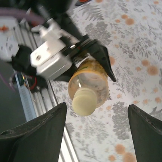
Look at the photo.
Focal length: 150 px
### How much jaw opening does the pale yellow cap at [84, 103] require in metres?
0.030 m.

